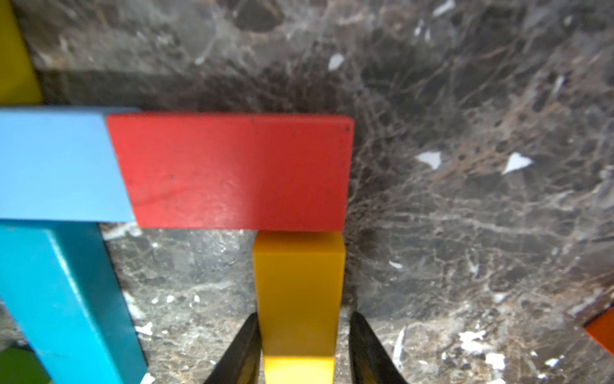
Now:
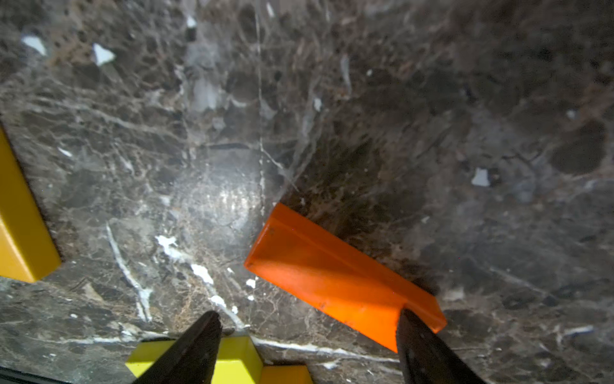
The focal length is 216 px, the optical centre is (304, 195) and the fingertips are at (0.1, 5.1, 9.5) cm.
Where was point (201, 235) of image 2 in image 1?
[521, 325]
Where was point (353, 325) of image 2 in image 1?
out of view
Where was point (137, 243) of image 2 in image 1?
[431, 342]
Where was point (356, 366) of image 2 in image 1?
out of view
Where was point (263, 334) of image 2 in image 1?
out of view
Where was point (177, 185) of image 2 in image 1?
[525, 281]
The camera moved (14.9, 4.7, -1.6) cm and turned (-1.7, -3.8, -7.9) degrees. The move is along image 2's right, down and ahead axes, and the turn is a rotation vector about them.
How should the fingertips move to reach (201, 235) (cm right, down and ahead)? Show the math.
Match in image 1: (521, 325)
Lens distortion: small
Corrected for the turn = (521, 325) rotated by (1.7, 3.8, 7.9) degrees = (526, 356)
Shift in x = 526 - 201 = 325 px
Pixels from centre = 526 - 304 = 222 px
Depth = (focal length * move right - pixels from centre * move ahead) / shift = (216 * 14.9 - 222 * (-1.6)) / 325 = (3218.4 - (-355.2)) / 325 = 3573.6 / 325 = 11.0 cm
Right of the camera = (x - centre x) * depth / focal length = (201 - 304) * 11.0 / 216 = -5.2 cm
Down from the camera = (y - centre y) * depth / focal length = (235 - 195) * 11.0 / 216 = 2.0 cm
Offset = (right, down, depth) - fingertips = (-5.2, 2.0, 11.0) - (0.1, 5.1, 9.5) = (-5.3, -3.1, 1.5) cm
If I closed now, would that point be between the fingertips? no
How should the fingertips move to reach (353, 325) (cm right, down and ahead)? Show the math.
Match in image 1: out of view, so can't triangulate
Depth ≈ 10.0 cm
Right of the camera ≈ 2.3 cm
Down from the camera ≈ 5.6 cm
Offset = (right, down, depth) - fingertips = (2.3, 5.6, 10.0) - (0.1, 5.1, 9.5) = (2.2, 0.5, 0.5) cm
If I closed now, would that point be between the fingertips? maybe
